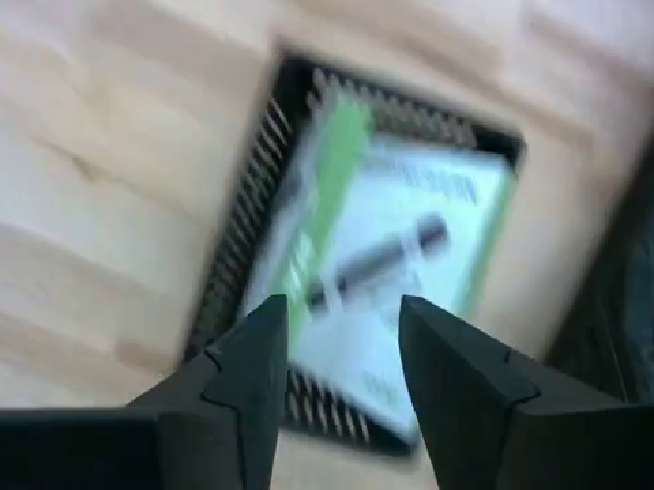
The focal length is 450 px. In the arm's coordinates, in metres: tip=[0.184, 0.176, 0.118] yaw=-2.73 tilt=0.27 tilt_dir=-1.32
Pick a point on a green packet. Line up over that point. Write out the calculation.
Green packet: at (406, 252)
Where the gripper would land: (320, 256)
Error right in the picture ≈ 0.031 m
Error up in the picture ≈ 0.008 m
Picture right, in the arm's axes = (cos(yaw), sin(yaw)) = (cos(-2.73), sin(-2.73)) = (-0.916, -0.400)
Picture up, in the arm's axes = (-sin(yaw), cos(yaw)) = (0.400, -0.916)
Move = error right × picture right + error up × picture up = 0.031 × (-0.916, -0.400) + 0.008 × (0.400, -0.916) = (-0.025, -0.020) m
Target = tip + move = (0.184, 0.176) + (-0.025, -0.020) = (0.159, 0.156) m
Length of the move = √((-0.025)² + (-0.020)²) = 0.032 m
Lined up to begin with (within 0.02 m)? 0.032 ≥ 0.02, so no
